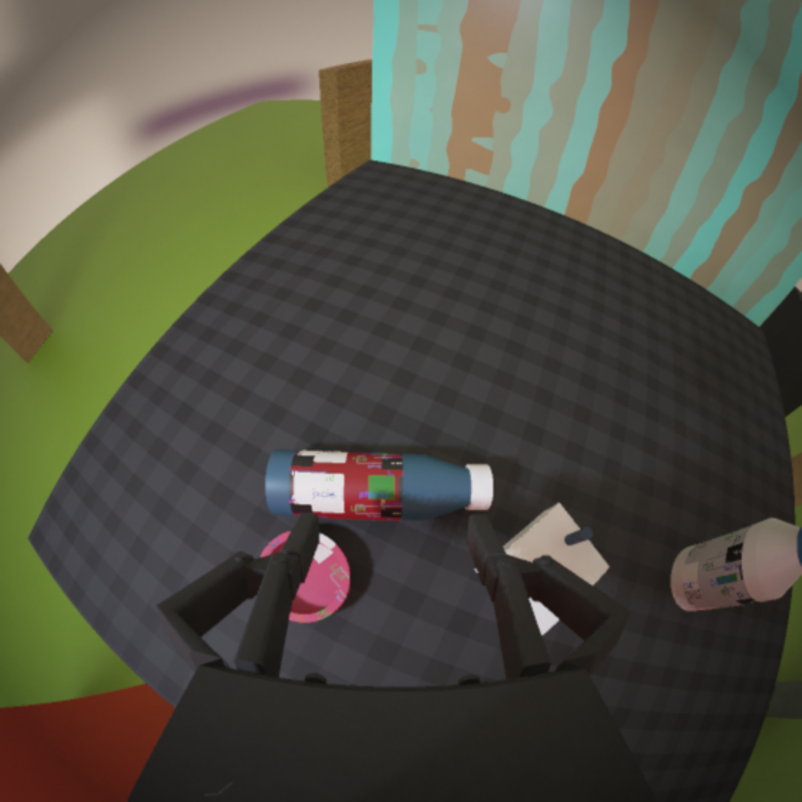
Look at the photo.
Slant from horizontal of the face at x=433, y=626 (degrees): 0 deg
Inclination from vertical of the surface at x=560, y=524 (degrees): 90 deg
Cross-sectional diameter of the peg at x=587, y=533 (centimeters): 0.8cm
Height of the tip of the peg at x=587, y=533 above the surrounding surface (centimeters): 2.4cm
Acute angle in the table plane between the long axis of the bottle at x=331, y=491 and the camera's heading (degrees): 86 deg
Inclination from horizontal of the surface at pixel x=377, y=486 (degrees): 15 deg
